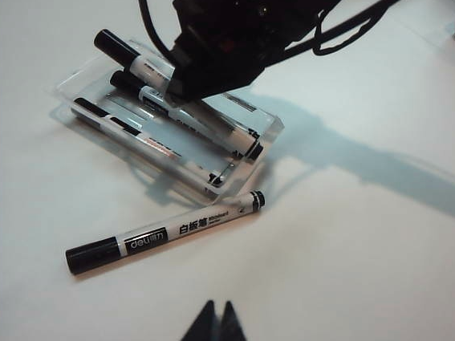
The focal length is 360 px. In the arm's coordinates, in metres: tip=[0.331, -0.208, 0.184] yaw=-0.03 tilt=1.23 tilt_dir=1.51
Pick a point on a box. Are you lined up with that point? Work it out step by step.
Box: pixel (258, 120)
Where the gripper would land if lowered vertically: below the image
Error right in the image ≈ 0.025 m
Error up in the image ≈ 0.216 m
Image right, in the arm's axes = (cos(yaw), sin(yaw)) = (cos(-0.03), sin(-0.03)) = (1.000, -0.030)
Image up, in the arm's axes = (-sin(yaw), cos(yaw)) = (0.030, 1.000)
Move = error right × image right + error up × image up = 0.025 × (1.000, -0.030) + 0.216 × (0.030, 1.000) = (0.031, 0.215) m
Goal = tip + move = (0.331, -0.208) + (0.031, 0.215) = (0.362, 0.007) m
Distance to move = √(0.031² + 0.215²) = 0.217 m
Lined up (within 0.02 m)? 0.217 ≥ 0.02, so no
